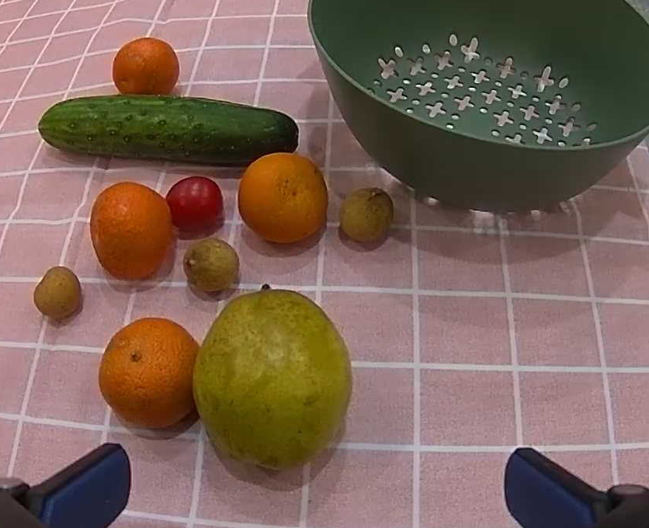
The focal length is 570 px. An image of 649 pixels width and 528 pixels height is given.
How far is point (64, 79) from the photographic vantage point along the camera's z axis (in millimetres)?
378

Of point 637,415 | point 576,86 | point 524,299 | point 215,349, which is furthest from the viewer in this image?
point 576,86

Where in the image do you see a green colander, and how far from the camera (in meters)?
(490, 78), 0.361 meters

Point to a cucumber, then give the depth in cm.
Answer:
(169,129), 29.9 cm

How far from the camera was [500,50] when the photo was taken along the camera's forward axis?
364 millimetres

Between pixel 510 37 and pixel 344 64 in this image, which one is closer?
pixel 344 64

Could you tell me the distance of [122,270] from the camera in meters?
0.27

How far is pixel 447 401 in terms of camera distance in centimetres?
24.9

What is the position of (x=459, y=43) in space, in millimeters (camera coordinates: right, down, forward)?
(91, -151, 368)

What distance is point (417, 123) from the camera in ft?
0.76

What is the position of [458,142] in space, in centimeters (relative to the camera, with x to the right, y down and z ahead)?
(5.4, -5.0, 22.8)

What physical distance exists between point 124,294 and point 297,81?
17.6 cm

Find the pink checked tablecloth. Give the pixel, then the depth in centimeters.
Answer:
(482, 335), 26.5 centimeters

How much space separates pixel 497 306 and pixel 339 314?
0.08 metres

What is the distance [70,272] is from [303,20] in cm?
25.0

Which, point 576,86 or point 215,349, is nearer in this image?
point 215,349

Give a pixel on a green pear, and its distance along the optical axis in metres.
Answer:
(274, 379), 0.194 metres

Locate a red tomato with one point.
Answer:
(195,203)

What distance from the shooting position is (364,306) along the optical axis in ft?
0.90

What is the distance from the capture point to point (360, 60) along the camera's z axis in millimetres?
340

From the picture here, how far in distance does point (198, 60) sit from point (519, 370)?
0.29m

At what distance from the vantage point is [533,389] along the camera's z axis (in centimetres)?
25.0
